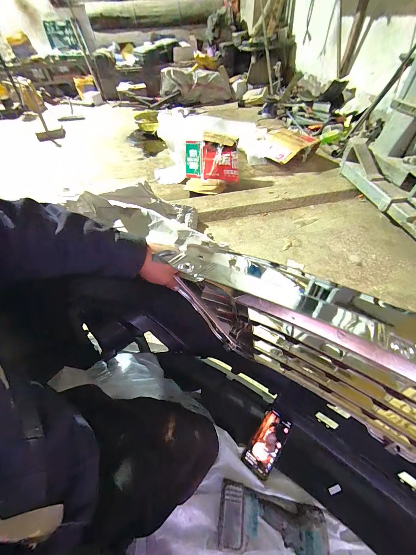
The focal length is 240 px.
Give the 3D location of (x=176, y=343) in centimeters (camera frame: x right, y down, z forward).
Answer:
(-8.7, 18.5, 66.0)

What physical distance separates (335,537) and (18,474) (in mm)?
695

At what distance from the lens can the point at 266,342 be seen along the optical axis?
49.9 centimetres

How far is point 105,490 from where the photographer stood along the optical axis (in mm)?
334

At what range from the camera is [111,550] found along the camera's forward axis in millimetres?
299

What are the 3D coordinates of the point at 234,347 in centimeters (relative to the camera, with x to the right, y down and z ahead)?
(6.8, 17.8, 60.3)

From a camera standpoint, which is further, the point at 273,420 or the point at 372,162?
the point at 372,162

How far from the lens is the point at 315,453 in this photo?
62.9cm

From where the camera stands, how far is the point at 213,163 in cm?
151.6

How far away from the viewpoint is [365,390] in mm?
430

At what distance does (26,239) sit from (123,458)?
1.244ft

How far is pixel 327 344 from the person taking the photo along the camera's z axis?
407 millimetres

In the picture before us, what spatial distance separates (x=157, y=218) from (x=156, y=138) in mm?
1266

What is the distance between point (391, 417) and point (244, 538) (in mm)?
396

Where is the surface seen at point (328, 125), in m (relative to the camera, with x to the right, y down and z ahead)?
(0.980, -1.239, 1.930)

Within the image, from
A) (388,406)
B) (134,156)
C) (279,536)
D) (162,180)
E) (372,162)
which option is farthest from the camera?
(134,156)

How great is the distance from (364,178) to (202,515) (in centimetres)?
171.4

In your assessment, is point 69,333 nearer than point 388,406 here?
No

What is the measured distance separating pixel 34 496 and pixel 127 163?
7.104 feet

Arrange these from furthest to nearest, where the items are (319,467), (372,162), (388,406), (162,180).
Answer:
(162,180), (372,162), (319,467), (388,406)

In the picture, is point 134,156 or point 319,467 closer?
point 319,467

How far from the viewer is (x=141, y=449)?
43.4 centimetres

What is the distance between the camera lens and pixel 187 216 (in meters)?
1.299
